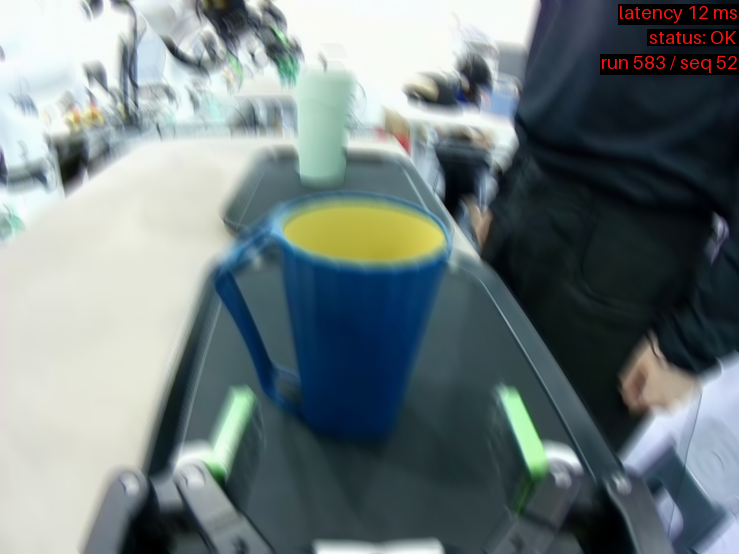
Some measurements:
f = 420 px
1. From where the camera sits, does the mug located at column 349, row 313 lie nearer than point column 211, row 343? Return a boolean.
true
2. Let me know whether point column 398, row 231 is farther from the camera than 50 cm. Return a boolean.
false
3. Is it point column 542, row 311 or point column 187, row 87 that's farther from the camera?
point column 187, row 87
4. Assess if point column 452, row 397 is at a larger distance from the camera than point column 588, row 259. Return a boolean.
false
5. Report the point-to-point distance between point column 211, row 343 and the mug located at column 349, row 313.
approx. 16.1 cm
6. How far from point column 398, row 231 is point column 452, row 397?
approx. 12.0 cm
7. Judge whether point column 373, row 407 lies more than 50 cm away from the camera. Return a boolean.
false
